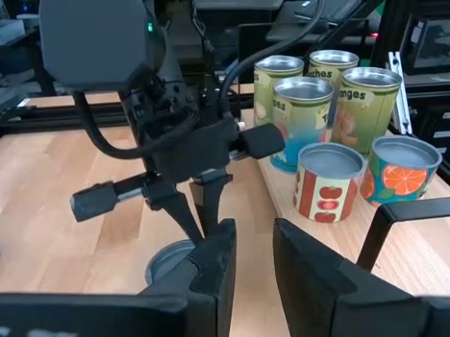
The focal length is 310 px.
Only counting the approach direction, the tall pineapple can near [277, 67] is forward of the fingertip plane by 13.5 inches.
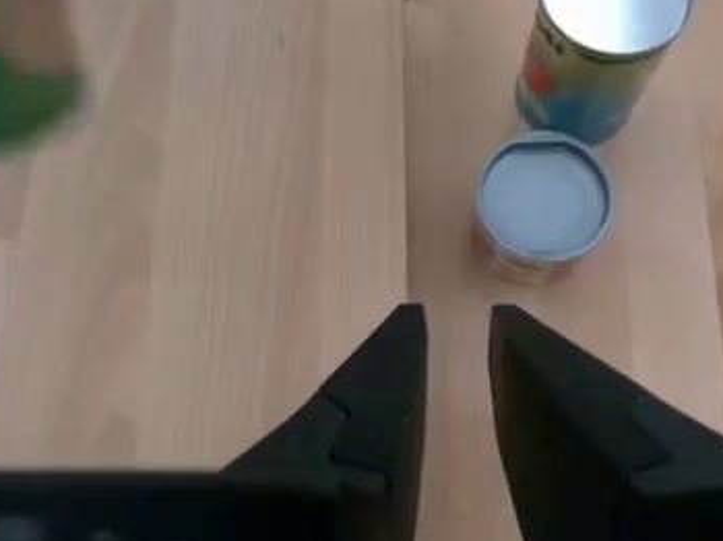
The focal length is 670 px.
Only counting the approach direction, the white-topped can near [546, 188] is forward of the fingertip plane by 8.1 inches.
